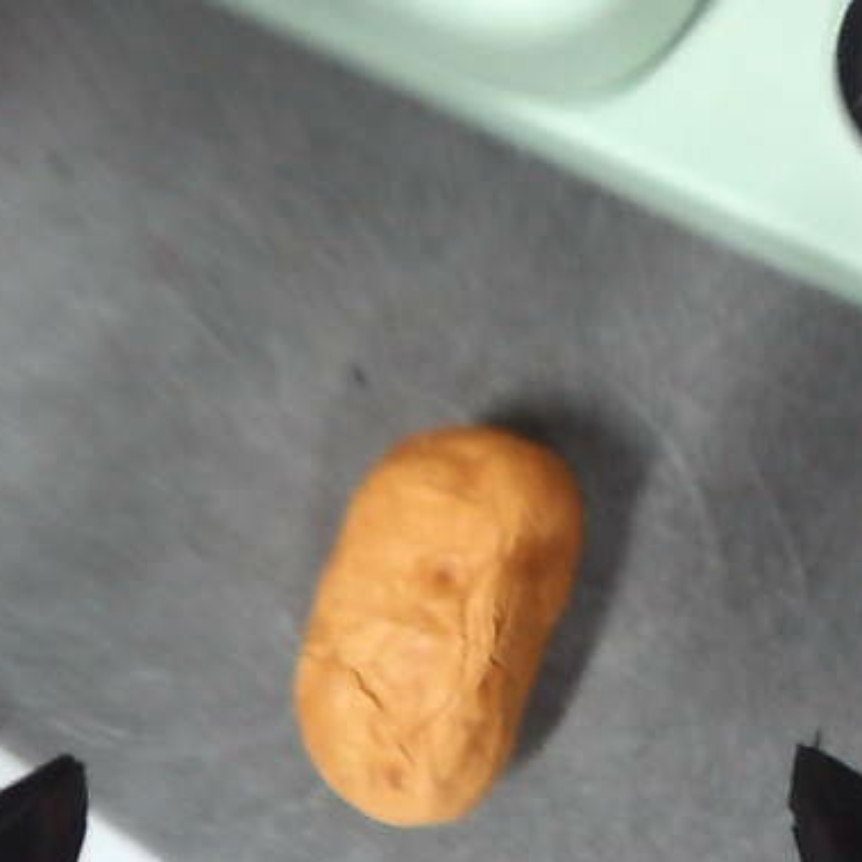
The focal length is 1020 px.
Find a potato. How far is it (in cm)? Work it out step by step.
Position in the image: (448, 579)
Edges: (364, 810), (500, 432)
Apparent size = √((500 − 364)² + (810 − 432)²) = 402 px
Physical size ≈ 8.6 cm
Distance from the camera = focal length × physical size / apparent size = 1020 × 8.6 / 402 = 21.8 cm
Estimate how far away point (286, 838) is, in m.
0.272
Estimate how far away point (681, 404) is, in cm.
24.3
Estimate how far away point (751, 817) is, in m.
0.239
